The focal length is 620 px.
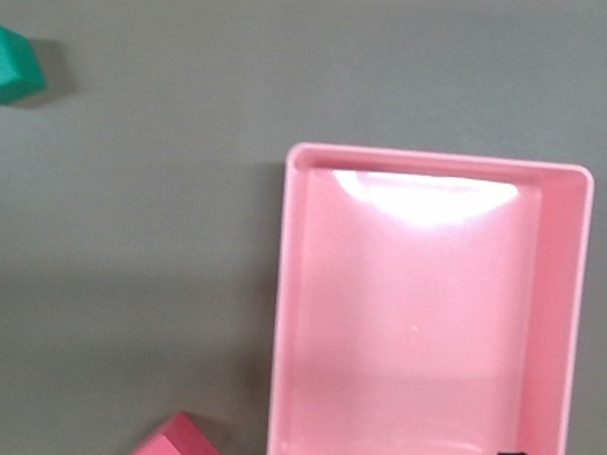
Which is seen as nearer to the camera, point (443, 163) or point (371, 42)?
point (443, 163)

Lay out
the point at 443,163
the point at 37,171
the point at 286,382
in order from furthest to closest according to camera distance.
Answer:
the point at 37,171, the point at 286,382, the point at 443,163

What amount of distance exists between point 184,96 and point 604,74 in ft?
1.28

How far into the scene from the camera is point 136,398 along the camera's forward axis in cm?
60.4

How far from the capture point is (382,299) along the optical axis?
0.58 metres

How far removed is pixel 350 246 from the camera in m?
0.58

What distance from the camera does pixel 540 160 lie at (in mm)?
562

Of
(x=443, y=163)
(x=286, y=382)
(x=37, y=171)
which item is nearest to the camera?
(x=443, y=163)

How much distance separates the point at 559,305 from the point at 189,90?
382 mm

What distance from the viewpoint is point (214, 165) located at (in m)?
0.59

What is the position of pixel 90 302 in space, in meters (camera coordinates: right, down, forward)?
(-0.201, 0.072, 0.602)

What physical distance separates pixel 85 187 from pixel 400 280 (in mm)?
307

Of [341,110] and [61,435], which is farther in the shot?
[61,435]

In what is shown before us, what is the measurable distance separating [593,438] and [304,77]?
443mm

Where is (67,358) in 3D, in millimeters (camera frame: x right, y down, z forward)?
(-224, 126, 607)

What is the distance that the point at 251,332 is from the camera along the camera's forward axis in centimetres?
59.2

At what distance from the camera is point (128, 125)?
0.59 metres

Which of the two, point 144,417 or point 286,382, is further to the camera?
point 144,417

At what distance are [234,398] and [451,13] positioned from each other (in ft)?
1.36

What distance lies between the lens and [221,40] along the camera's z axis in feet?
1.90

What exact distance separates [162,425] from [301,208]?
252 millimetres

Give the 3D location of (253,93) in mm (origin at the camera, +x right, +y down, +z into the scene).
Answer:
(-45, -124, 579)

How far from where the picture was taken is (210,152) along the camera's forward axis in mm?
585
